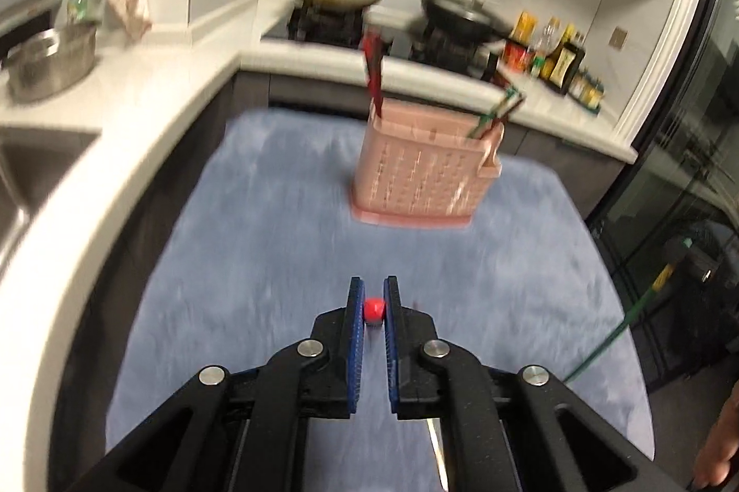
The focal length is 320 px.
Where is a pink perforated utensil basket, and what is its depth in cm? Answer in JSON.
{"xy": [420, 173], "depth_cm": 38.4}
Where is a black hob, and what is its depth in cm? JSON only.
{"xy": [420, 45], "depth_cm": 80.8}
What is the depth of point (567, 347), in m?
0.345
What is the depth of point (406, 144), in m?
0.354
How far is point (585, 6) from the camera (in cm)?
101.5
